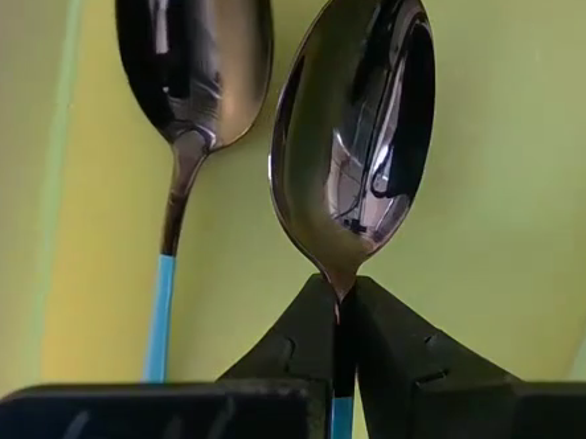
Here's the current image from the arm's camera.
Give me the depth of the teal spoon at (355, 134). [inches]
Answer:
3.6 in
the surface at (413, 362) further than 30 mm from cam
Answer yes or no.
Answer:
yes
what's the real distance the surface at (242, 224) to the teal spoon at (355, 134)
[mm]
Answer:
43 mm
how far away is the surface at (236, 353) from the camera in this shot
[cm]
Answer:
12.6 cm
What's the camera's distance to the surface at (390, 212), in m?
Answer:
0.096 m
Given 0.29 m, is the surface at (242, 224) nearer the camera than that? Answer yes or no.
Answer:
yes
